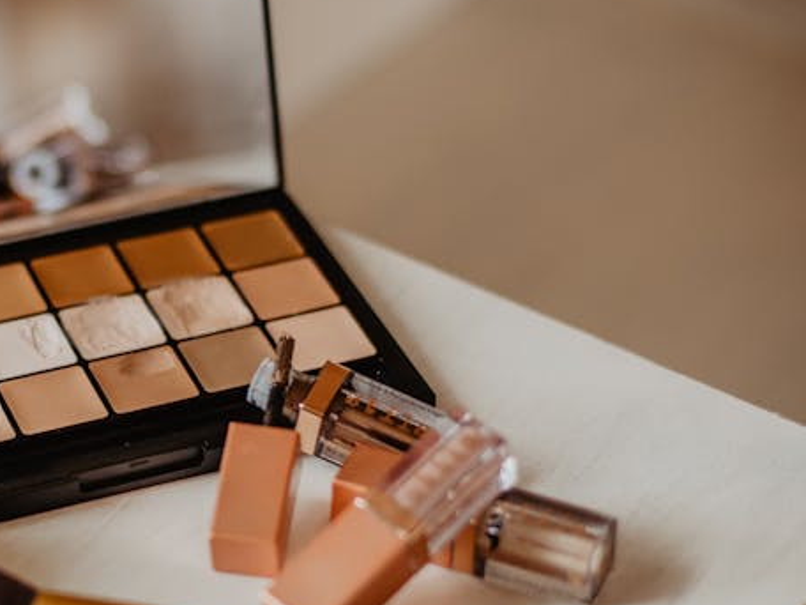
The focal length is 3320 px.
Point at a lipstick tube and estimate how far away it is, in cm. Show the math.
Pixel: (389, 432)
Opposite edges: (258, 372), (600, 582)
Size in the image = sqrt((600 - 258)**2 + (582 - 372)**2) = 401 px
Actual size ~ 9.8 cm
Distance from the camera = focal length * actual size / size in the image = 3320 * 9.8 / 401 = 81.1 cm
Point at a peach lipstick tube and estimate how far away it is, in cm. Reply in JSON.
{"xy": [391, 531], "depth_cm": 78.6}
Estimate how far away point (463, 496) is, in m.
0.794
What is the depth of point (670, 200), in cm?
120.1
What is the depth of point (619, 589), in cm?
80.7
